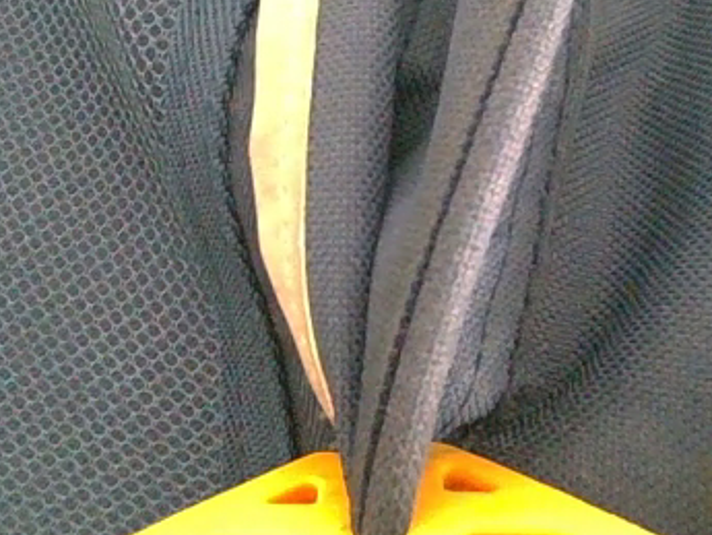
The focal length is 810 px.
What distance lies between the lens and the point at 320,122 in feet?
0.30

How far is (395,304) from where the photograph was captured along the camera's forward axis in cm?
7.8

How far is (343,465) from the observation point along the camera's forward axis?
84mm

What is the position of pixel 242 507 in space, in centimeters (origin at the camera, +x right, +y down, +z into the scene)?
(-1.1, 2.3, 7.9)

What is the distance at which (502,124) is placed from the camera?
0.07 meters

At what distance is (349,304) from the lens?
0.09 meters

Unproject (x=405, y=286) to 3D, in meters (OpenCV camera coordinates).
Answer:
(0.005, 0.002, 0.077)

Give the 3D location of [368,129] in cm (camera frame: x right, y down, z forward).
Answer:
(0.1, -1.6, 9.1)

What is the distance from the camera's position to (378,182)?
0.09m

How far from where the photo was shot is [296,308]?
0.296 ft

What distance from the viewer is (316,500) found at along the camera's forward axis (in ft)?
0.27

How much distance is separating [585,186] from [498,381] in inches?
1.15

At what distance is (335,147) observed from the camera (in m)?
0.09
